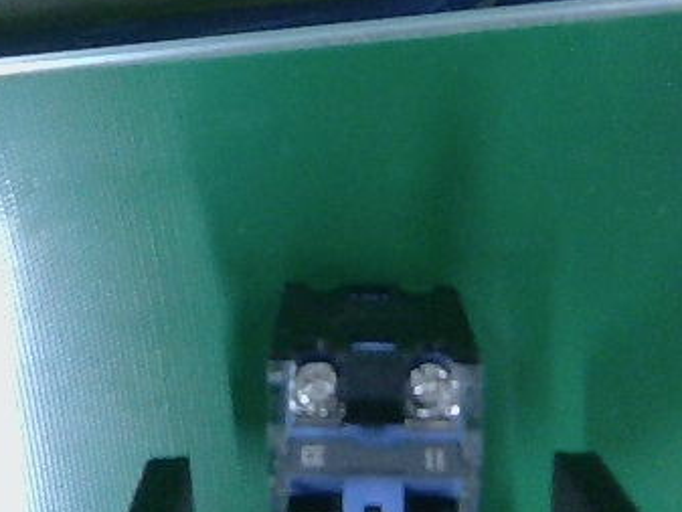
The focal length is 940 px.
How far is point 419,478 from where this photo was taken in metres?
0.14

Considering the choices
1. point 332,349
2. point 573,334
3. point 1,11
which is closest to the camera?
point 332,349

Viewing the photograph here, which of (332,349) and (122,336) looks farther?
(122,336)

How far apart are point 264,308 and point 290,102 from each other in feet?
0.12

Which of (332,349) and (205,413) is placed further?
(205,413)

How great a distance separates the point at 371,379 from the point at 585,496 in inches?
1.45

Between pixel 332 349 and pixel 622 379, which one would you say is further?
pixel 622 379

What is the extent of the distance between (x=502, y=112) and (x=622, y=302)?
38 millimetres

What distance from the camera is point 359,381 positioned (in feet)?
0.45

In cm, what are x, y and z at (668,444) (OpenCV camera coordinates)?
(5.6, 3.2, 16.7)

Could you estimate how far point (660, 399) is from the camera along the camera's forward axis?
16.5cm

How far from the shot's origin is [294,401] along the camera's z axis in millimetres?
137

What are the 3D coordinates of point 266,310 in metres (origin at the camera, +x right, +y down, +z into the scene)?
(-0.013, 0.009, 0.160)

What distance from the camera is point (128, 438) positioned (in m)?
0.17

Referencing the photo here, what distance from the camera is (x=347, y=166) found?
0.500 ft

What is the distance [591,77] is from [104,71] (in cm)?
7.7

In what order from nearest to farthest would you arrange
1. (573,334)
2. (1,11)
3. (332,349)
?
(332,349), (573,334), (1,11)

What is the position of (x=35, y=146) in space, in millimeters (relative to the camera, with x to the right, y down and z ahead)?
(-50, -18, 152)

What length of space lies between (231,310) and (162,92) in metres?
0.04

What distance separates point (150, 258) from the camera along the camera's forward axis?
15.8 cm

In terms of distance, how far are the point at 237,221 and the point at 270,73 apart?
0.083 feet

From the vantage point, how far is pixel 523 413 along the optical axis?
16.6 cm

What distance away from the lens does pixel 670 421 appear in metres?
0.17
